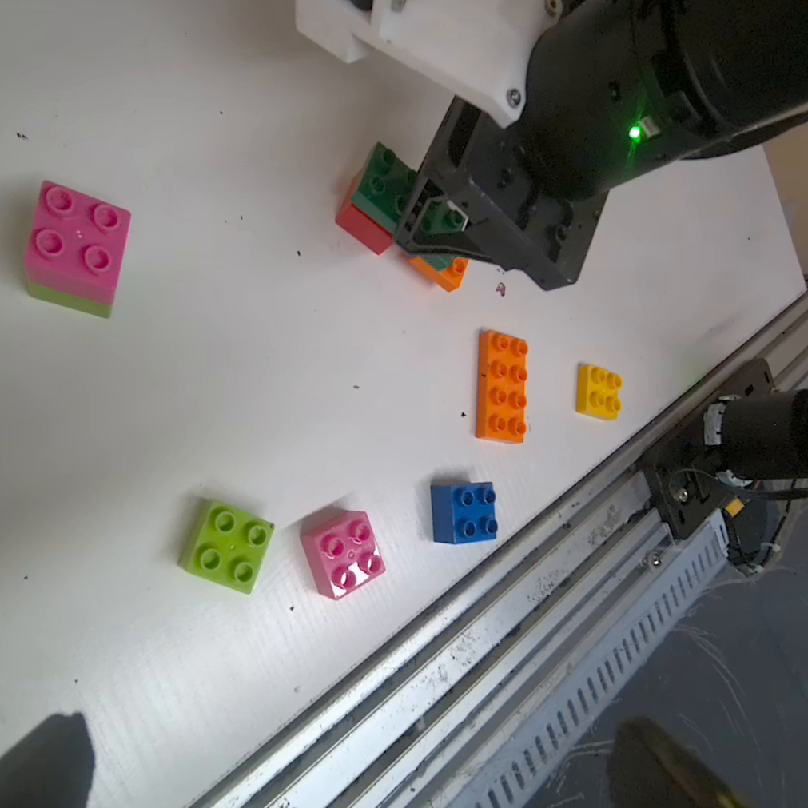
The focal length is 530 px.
**Sweeping the pink brick seen at 344,556 closer to the small orange brick seen at 504,353: fingers go on which side of the pink brick seen at 344,556, left or right, in the camera view?
(A) left (B) right**
(A) left

**After a left-right flip of the picture, where would the pink brick seen at 344,556 sit relative to the small orange brick seen at 504,353: left or right?
(A) right (B) left**
(A) right

